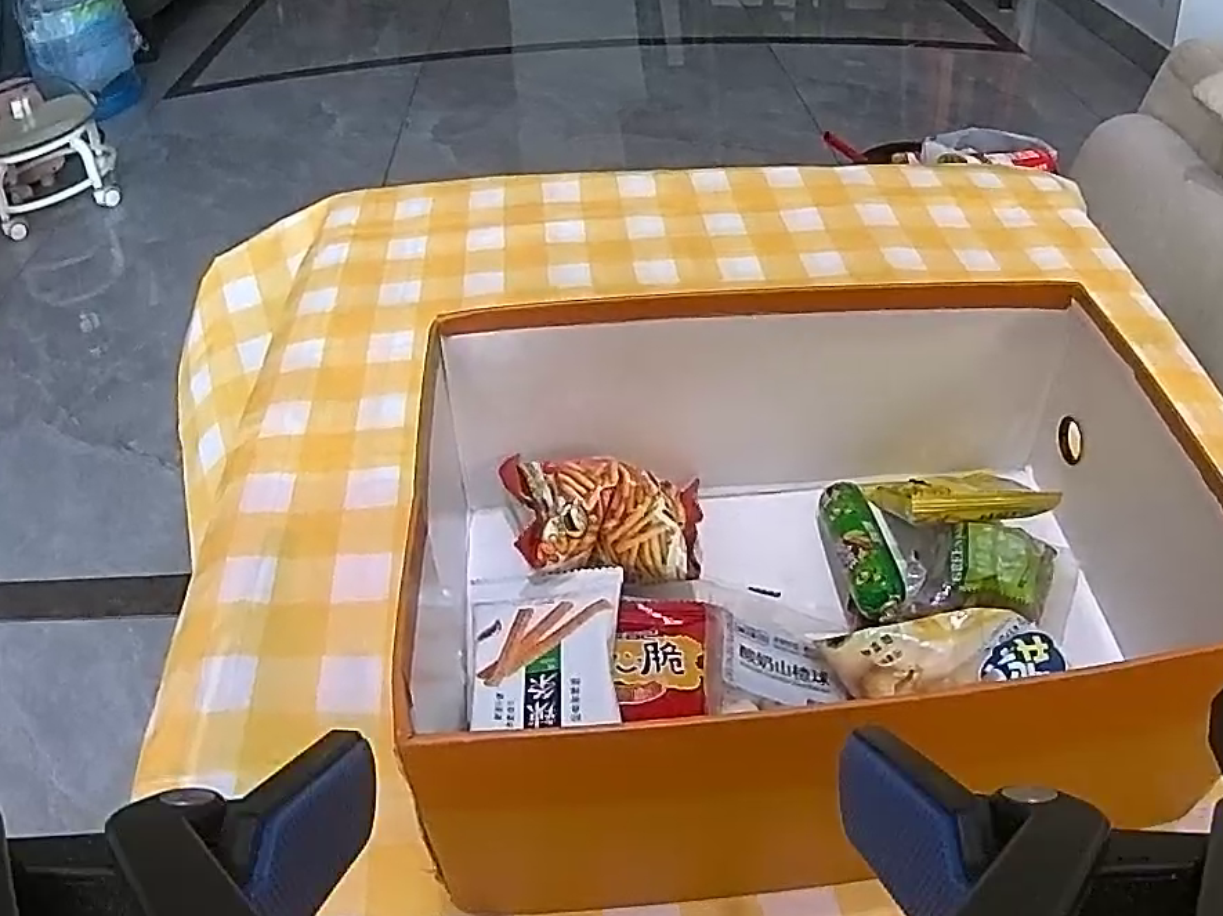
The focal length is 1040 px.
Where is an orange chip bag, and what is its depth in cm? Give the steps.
Position in the image: (611, 513)
Edges: (600, 456), (600, 567)
Span in the image = 567 - 456 = 111 px
True span ≈ 4.7 cm
Depth = focal length · true span / span in the image = 1040 · 4.7 / 111 = 44.0 cm
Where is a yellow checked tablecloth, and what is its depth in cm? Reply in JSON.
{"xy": [701, 230], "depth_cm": 69.8}
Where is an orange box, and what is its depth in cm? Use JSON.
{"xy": [742, 824], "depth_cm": 30.9}
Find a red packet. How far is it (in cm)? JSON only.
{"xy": [666, 672], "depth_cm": 39.6}
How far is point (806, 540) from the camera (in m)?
0.478
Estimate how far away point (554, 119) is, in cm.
190.6
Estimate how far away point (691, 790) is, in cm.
29.4
